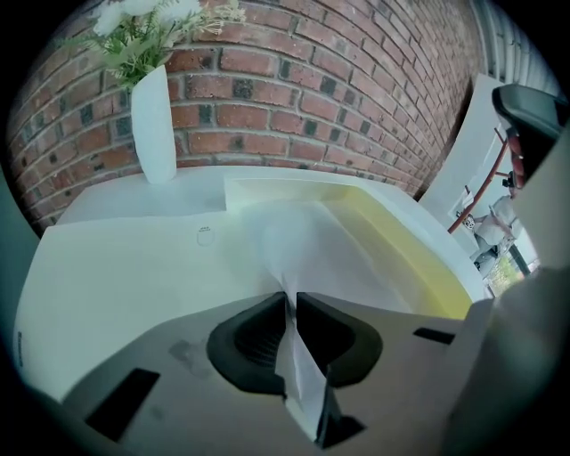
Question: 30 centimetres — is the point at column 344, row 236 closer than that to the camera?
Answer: yes

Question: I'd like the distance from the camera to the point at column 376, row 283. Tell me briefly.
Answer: Looks like 13.5 centimetres.

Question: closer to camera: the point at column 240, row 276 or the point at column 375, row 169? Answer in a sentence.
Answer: That's the point at column 240, row 276.

